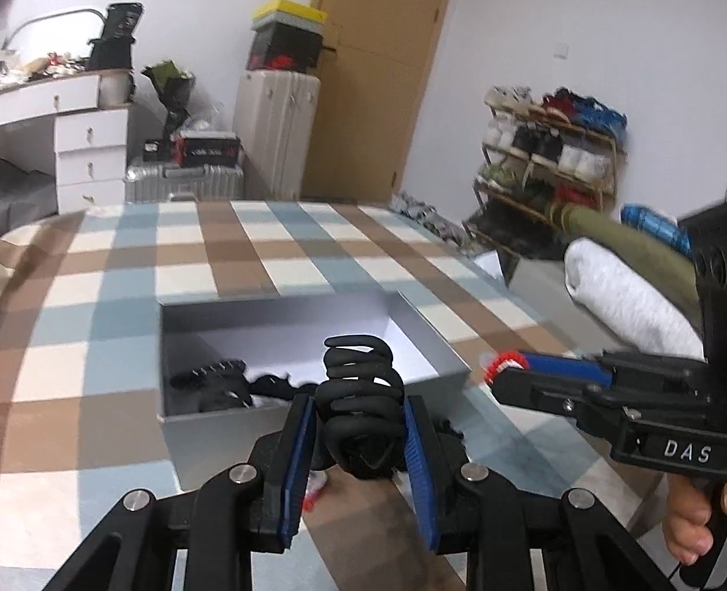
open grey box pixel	(219,427)
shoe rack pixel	(550,154)
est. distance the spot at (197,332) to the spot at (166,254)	21.8 cm
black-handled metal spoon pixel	not in the image
